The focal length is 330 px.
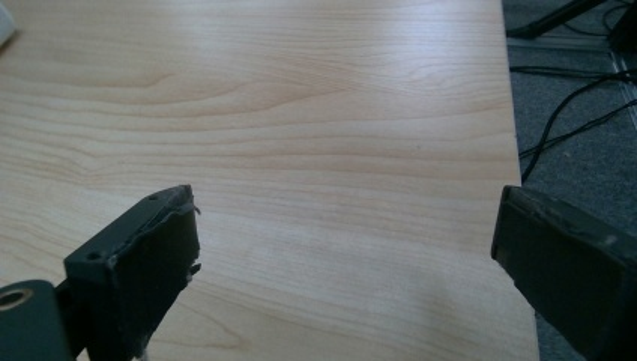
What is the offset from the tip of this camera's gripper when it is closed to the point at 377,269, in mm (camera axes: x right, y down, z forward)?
(15, 29, 16)

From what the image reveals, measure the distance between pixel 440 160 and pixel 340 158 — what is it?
4.7 centimetres

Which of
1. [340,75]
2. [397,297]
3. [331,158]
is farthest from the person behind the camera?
[340,75]

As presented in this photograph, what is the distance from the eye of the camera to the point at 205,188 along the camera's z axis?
6.13 inches

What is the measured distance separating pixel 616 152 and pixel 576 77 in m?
0.257

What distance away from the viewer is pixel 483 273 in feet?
0.410

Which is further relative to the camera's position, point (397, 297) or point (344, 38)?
point (344, 38)

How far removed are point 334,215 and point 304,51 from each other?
11.4cm

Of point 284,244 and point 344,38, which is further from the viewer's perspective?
point 344,38

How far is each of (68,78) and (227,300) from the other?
187mm

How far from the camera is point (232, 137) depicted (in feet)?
0.561

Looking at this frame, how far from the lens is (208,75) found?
19.9 centimetres

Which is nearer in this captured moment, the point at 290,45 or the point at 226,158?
the point at 226,158

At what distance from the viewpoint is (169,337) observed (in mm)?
122

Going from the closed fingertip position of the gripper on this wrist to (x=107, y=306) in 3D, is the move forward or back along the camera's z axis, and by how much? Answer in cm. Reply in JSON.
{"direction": "back", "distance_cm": 5.4}

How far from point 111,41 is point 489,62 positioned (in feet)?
0.812

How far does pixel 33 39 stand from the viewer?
0.775ft

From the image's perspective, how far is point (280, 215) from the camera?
14.5 centimetres

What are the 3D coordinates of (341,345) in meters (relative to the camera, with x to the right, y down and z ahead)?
(0.008, 0.059, 0.116)

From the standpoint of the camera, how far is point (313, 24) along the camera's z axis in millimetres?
217

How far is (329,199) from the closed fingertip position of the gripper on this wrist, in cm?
3.5

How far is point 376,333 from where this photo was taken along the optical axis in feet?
0.384

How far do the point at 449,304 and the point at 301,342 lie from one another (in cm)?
5.6

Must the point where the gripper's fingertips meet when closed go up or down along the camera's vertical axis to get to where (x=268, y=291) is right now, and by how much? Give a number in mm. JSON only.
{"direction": "down", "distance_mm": 37}

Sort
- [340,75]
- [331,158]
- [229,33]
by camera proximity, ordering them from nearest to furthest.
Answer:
[331,158], [340,75], [229,33]

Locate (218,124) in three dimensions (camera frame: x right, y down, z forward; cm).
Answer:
(-5.4, -3.0, 17.7)

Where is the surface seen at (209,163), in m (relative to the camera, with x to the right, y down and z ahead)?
(-0.054, -0.008, 0.163)
